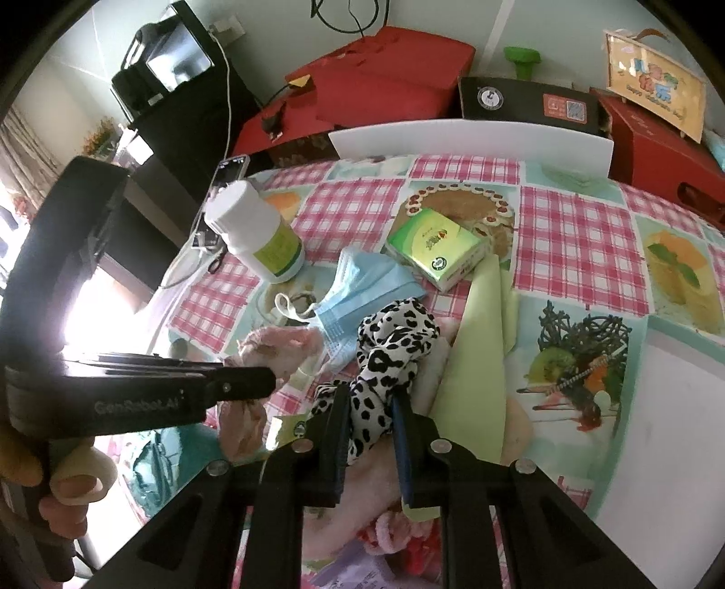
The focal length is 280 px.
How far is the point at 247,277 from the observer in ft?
0.96

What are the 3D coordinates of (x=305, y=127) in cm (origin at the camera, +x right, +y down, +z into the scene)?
(-10.7, -33.4, 39.1)

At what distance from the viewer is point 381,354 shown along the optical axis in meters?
0.12

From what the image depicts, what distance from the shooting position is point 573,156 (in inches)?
8.56

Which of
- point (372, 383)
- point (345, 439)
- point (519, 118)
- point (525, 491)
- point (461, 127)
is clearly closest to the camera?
point (525, 491)

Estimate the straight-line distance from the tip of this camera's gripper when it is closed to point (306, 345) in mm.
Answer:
50

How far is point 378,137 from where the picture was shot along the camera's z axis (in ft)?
1.08

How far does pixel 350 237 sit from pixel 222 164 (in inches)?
12.15

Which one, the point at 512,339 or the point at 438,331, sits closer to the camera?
the point at 438,331

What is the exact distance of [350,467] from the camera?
0.13 m

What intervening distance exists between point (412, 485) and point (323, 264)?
0.23 metres

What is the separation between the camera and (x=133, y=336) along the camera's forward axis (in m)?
0.34

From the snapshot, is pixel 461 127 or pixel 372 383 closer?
pixel 372 383

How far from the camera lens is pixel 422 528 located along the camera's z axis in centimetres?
10.1

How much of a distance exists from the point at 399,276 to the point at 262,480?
166mm

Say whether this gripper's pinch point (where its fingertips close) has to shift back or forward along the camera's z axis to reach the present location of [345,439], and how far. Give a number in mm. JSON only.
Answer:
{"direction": "back", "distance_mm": 42}

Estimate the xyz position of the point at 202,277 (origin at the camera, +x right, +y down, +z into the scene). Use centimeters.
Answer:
(-22.2, -5.6, 32.6)

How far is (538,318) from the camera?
16.3 centimetres

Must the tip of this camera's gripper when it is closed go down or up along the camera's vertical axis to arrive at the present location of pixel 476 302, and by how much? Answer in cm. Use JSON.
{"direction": "up", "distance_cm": 4.7}

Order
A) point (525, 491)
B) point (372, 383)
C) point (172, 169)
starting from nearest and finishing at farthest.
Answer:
1. point (525, 491)
2. point (372, 383)
3. point (172, 169)

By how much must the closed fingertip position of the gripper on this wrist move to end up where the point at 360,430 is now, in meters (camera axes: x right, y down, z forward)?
(-0.004, 0.007, -0.026)

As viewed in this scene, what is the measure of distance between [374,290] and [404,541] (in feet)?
0.52

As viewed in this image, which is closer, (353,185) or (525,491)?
(525,491)

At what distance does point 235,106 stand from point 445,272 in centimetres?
67.1

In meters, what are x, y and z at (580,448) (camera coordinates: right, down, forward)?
(0.126, 0.076, 0.115)

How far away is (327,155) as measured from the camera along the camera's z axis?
0.53 m

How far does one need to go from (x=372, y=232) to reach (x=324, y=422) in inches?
8.03
